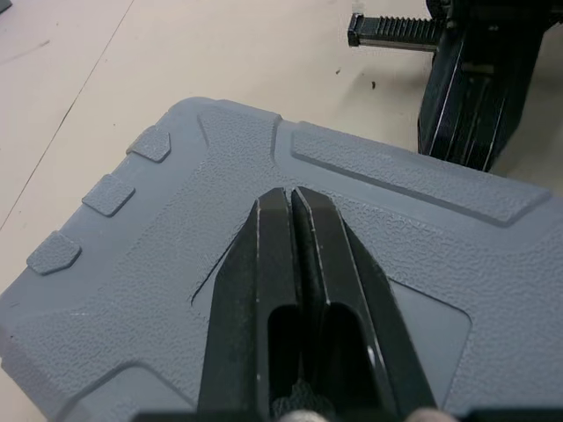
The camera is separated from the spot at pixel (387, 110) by 15.5 centimetres.
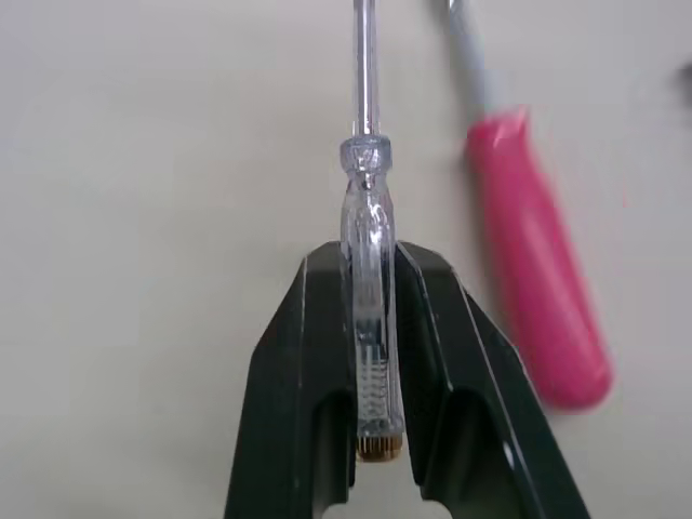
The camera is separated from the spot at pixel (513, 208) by 11.0 centimetres.
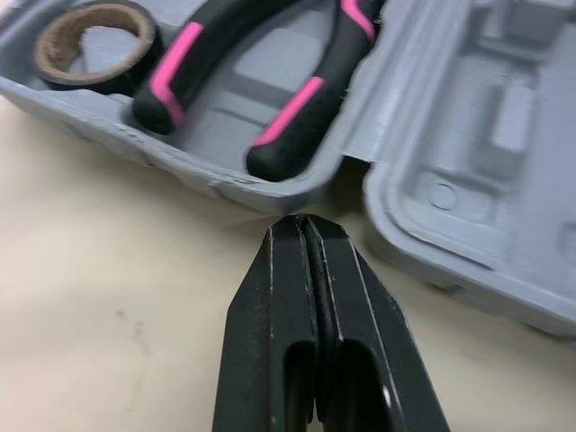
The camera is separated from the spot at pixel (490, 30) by 10.7 centimetres.
